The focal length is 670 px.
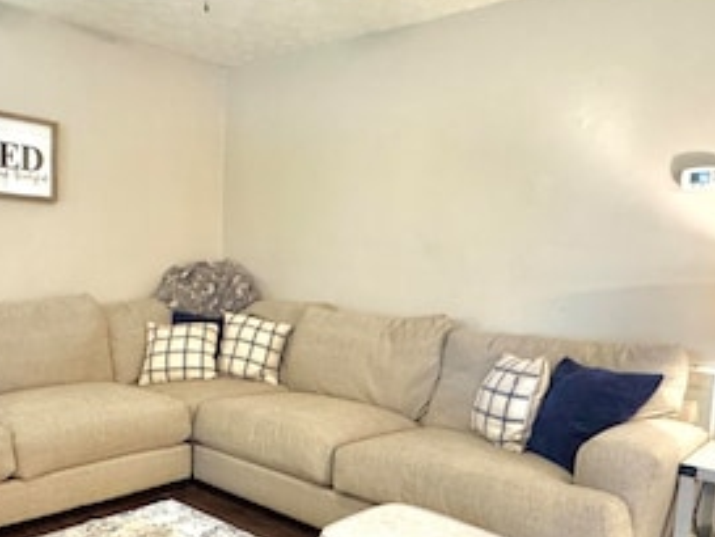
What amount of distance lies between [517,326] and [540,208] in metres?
0.57

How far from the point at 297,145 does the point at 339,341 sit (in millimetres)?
1364

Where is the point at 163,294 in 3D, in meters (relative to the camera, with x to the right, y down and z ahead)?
(-1.25, 0.19, 4.14)

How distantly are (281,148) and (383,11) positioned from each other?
1.10 meters

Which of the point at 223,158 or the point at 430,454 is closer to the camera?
the point at 430,454

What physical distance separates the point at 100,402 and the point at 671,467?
234 cm

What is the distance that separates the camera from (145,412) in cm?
301

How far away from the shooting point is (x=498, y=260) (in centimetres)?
346

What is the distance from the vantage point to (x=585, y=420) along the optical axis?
2534 millimetres

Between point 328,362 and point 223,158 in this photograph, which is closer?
point 328,362

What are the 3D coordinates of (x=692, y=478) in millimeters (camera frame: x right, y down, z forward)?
(1116, 732, 2378)

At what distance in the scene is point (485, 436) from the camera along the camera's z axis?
2.81 meters

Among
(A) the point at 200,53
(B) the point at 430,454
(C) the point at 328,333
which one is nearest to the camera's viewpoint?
(B) the point at 430,454

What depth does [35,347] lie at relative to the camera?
3204mm

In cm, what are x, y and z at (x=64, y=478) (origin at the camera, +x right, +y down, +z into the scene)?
(-130, 93, 272)

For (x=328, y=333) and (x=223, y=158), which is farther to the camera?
(x=223, y=158)

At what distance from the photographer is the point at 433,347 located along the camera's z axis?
10.9 feet

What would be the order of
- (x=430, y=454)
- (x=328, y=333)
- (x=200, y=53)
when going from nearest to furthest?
(x=430, y=454) < (x=328, y=333) < (x=200, y=53)

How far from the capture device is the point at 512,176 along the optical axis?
344cm

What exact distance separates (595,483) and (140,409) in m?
1.95

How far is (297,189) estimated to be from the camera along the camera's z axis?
4250 mm

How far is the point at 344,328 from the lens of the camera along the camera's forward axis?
360 cm

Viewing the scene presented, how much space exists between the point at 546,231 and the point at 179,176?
2.34m
